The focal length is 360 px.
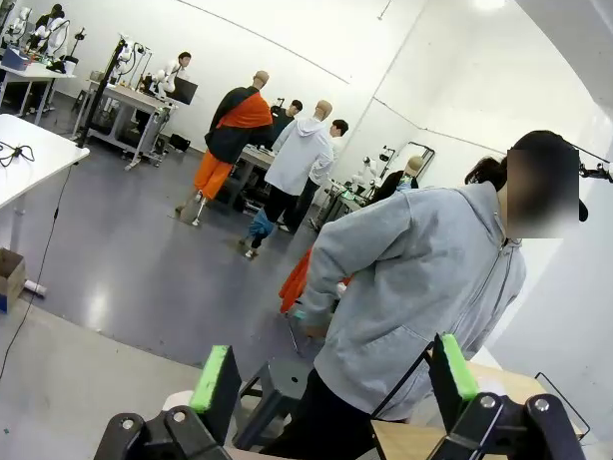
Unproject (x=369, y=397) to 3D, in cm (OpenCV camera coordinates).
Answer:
(16.1, 42.4, 84.3)

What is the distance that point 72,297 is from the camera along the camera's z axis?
184.8 cm

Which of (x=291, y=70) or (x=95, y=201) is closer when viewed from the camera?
(x=95, y=201)

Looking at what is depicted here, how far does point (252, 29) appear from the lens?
18.899 feet

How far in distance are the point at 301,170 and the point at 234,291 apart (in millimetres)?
1305

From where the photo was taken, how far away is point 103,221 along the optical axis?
2838mm

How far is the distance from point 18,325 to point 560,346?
11.491 ft

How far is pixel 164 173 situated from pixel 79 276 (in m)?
3.000

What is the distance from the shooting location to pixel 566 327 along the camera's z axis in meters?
2.099

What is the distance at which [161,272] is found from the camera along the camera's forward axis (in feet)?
8.632

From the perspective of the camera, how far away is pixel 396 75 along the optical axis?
20.348 ft

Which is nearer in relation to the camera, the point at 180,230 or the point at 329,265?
the point at 329,265

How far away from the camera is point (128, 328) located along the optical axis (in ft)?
6.272

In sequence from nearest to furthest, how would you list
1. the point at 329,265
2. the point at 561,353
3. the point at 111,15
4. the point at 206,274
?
the point at 329,265, the point at 561,353, the point at 206,274, the point at 111,15

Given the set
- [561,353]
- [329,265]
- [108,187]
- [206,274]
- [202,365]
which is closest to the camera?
[329,265]

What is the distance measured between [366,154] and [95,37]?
5.680 m

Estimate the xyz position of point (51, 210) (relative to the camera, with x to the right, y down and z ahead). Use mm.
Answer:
(-2109, -179, 2479)

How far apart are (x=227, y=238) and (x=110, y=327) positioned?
2125 mm

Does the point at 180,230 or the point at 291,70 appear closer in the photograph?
the point at 180,230

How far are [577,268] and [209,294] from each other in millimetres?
2673

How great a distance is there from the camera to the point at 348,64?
6.272m

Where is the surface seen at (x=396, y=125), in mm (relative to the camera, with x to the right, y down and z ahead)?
(1751, -2041, 6705)

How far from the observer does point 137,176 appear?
4.173 metres
